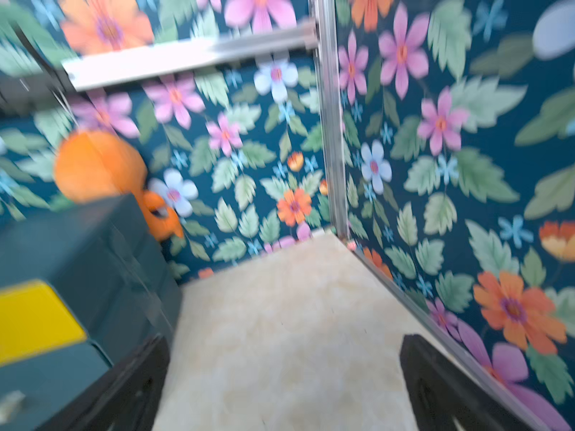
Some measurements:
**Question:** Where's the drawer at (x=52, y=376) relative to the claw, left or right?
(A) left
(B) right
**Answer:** A

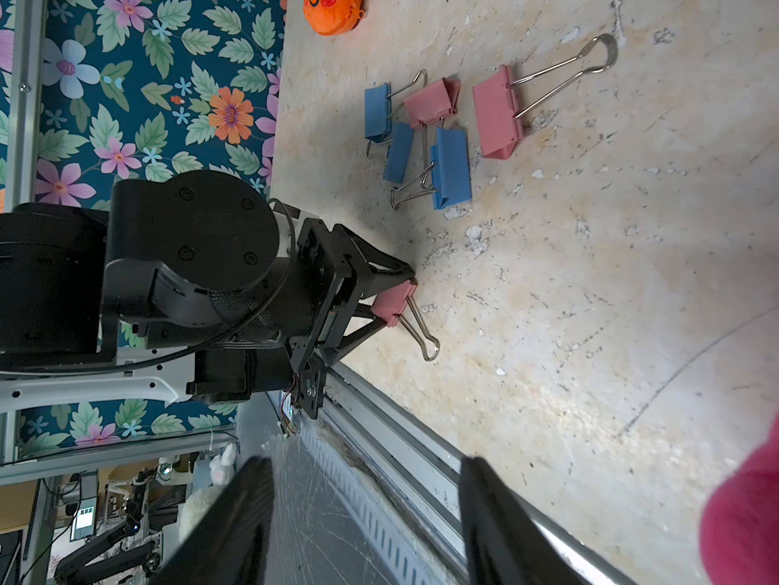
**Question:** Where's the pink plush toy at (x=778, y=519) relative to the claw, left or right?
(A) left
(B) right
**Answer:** B

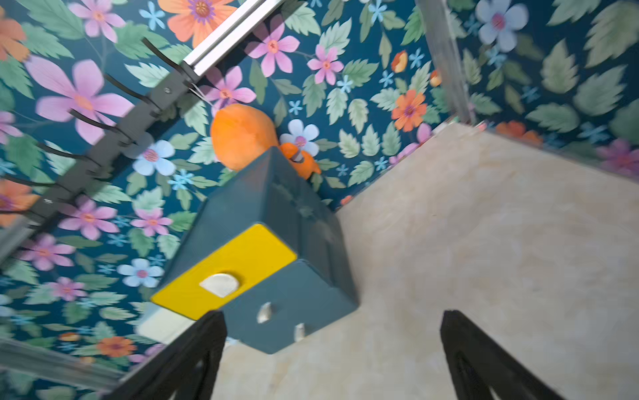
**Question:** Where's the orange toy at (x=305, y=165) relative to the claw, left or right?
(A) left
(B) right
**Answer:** A

